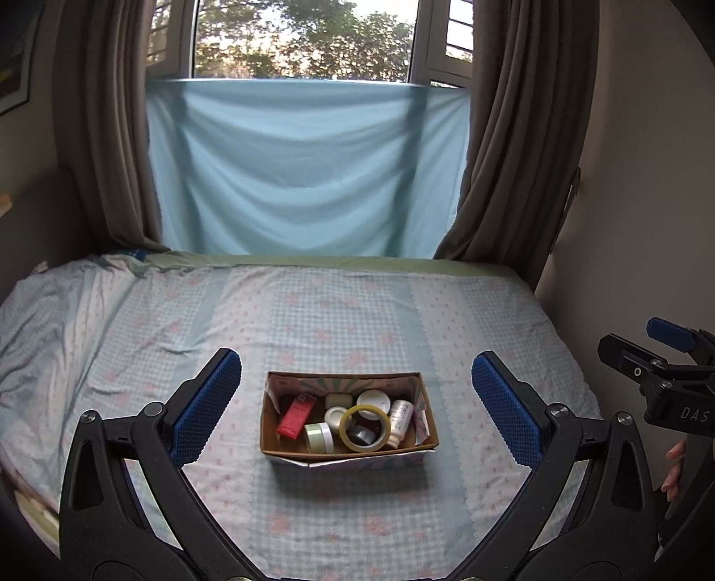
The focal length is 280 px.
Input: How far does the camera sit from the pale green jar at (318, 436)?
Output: 17.1 in
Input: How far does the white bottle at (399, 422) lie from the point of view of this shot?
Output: 19.2 in
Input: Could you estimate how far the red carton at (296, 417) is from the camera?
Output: 18.9 in
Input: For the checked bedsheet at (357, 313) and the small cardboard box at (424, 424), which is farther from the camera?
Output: the checked bedsheet
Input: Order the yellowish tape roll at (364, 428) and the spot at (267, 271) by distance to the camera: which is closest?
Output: the yellowish tape roll at (364, 428)
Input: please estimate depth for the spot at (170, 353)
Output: 22.9 in
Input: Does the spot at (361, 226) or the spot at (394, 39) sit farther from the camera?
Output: the spot at (361, 226)
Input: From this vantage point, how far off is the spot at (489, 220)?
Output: 35.5 in
